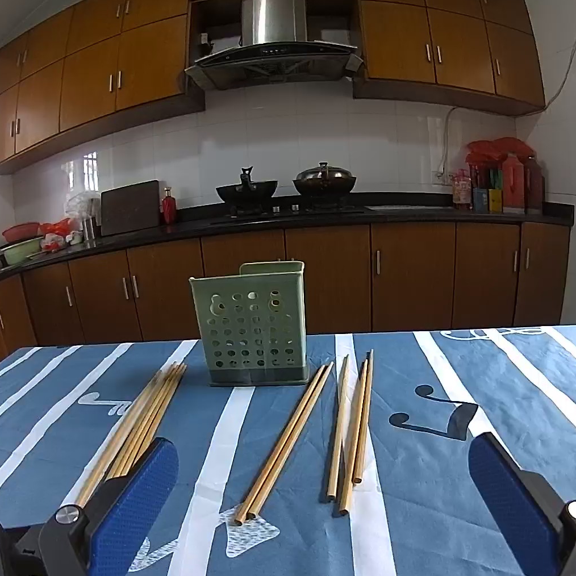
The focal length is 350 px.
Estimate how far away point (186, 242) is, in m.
1.444
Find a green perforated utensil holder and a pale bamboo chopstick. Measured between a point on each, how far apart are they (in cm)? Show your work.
Green perforated utensil holder: pixel (250, 316), depth ≈ 40.1 cm
Pale bamboo chopstick: pixel (323, 375), depth ≈ 44.7 cm
Difference in the image plane ≈ 11.1 cm
Depth difference = 44.7 − 40.1 = 4.6 cm
Distance = √(difference in the image plane² + depth difference²) = √(11.1² + 4.6²) = 12.0 cm
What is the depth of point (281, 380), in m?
0.438
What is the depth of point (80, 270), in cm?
142.8
